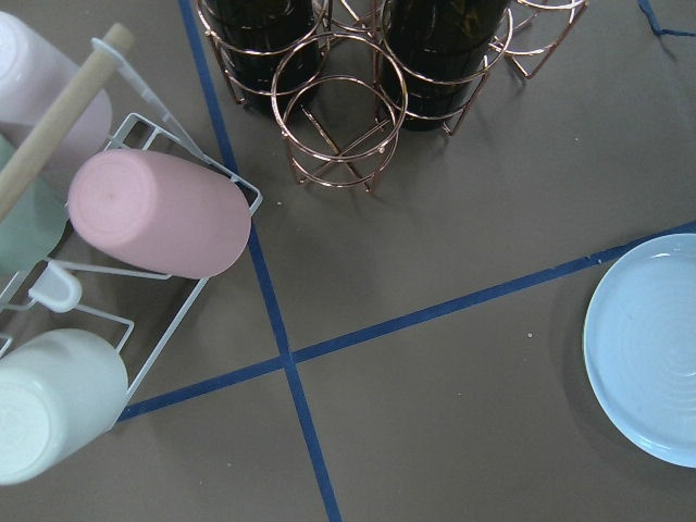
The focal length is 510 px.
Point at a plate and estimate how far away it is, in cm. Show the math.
Position in the image: (638, 337)
Opposite edges: (639, 246), (639, 446)
Apparent size = 446 − 246 = 200 px
Real size ≈ 16.4 cm
Depth = focal length × real size / apparent size = 510 × 16.4 / 200 = 41.8 cm
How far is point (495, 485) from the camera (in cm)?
40.9
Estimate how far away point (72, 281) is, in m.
0.264
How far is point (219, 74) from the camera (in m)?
0.446
